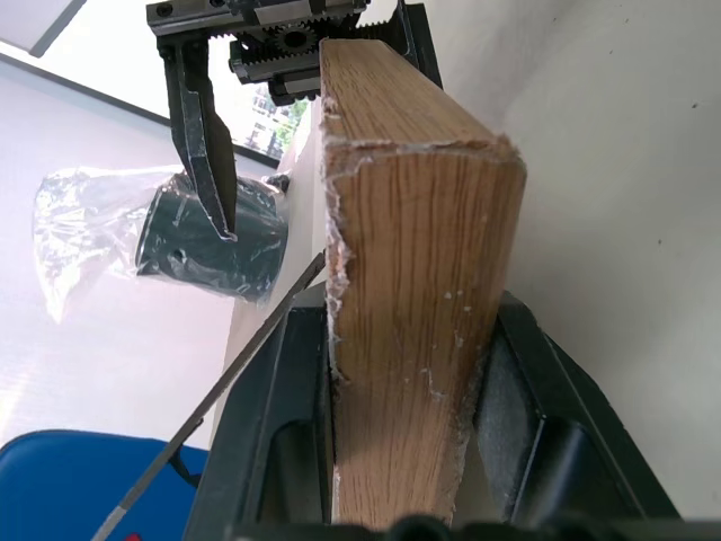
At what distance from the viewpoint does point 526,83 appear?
17.0 centimetres

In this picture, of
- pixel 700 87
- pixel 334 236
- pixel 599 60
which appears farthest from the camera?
pixel 599 60

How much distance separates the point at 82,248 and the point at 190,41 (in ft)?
1.177

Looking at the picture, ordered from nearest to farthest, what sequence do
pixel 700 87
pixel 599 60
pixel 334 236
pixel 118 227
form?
pixel 334 236 < pixel 700 87 < pixel 599 60 < pixel 118 227

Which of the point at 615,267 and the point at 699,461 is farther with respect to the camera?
the point at 615,267

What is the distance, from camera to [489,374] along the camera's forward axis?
0.256ft

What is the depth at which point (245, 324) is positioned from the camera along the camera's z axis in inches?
21.91

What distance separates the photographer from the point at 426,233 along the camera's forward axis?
0.210 ft

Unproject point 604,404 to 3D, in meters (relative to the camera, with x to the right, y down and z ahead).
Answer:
(0.038, 0.021, 0.069)

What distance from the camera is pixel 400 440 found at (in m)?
0.085

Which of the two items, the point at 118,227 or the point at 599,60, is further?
the point at 118,227

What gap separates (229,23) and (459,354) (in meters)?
0.137

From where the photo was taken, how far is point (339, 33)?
16.5 centimetres

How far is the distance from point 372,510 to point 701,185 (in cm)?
10.1

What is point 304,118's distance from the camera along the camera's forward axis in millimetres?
611

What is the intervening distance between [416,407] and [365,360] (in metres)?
0.016

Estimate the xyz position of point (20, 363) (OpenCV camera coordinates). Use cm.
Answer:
(-49.4, 13.3, 63.8)

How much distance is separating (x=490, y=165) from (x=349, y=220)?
0.021 meters

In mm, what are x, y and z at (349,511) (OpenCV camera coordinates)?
(-2, 52, 96)

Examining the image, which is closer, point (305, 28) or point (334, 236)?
point (334, 236)

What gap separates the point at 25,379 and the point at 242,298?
1.321 ft

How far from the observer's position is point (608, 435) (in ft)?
0.214

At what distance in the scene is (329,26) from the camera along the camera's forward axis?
6.34 inches
